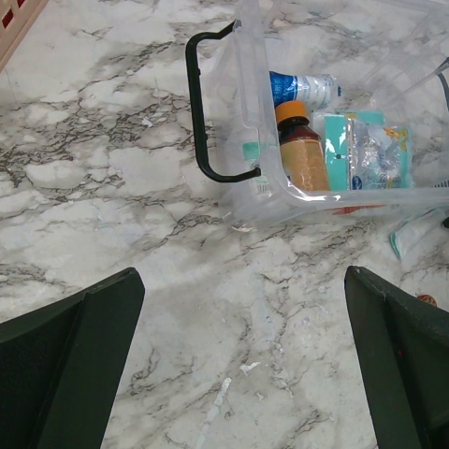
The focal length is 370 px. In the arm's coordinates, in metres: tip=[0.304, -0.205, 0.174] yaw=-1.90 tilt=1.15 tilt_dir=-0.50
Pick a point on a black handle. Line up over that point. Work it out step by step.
Black handle: pixel (194, 72)
Where the gripper would land: (177, 297)
Gap right in the image: about -0.011 m (as if seen from straight overhead; perspective puts the point's pixel right of the landing spot)
Gap up in the image: about 0.144 m
Image right, in the arm's axes = (cos(yaw), sin(yaw)) = (cos(-1.90), sin(-1.90)) = (-0.323, -0.946)
Image up, in the arm's axes = (-sin(yaw), cos(yaw)) = (0.946, -0.323)
Move = gap right * image right + gap up * image up = -0.011 * (-0.323, -0.946) + 0.144 * (0.946, -0.323) = (0.140, -0.036) m
Goal = tip + move = (0.304, -0.205) + (0.140, -0.036) = (0.444, -0.241) m
Distance to move = sqrt(0.140^2 + (-0.036)^2) = 0.145 m
Lined up before moving (within 0.02 m)? 0.145 >= 0.02, so no
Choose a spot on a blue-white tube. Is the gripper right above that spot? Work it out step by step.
Blue-white tube: pixel (316, 91)
Where the gripper would land: (177, 297)
Gap right in the image: about 0.113 m
Gap up in the image: about 0.191 m
Image right, in the arm's axes = (cos(yaw), sin(yaw)) = (cos(-1.90), sin(-1.90)) = (-0.323, -0.946)
Image up, in the arm's axes = (-sin(yaw), cos(yaw)) = (0.946, -0.323)
Move = gap right * image right + gap up * image up = 0.113 * (-0.323, -0.946) + 0.191 * (0.946, -0.323) = (0.144, -0.169) m
Goal = tip + move = (0.304, -0.205) + (0.144, -0.169) = (0.448, -0.374) m
Distance to move = sqrt(0.144^2 + (-0.169)^2) = 0.222 m
Lined up (within 0.02 m)? 0.222 >= 0.02, so no
